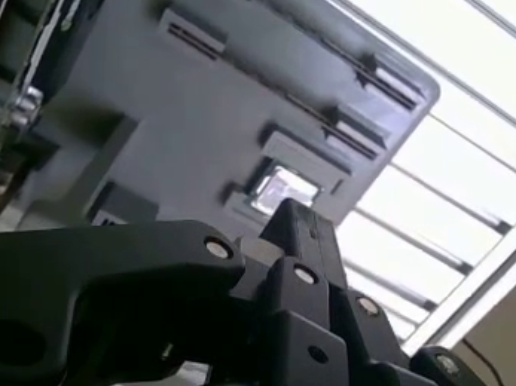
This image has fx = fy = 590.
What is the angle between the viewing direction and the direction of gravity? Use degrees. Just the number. 26
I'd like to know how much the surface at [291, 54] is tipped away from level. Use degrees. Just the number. 2
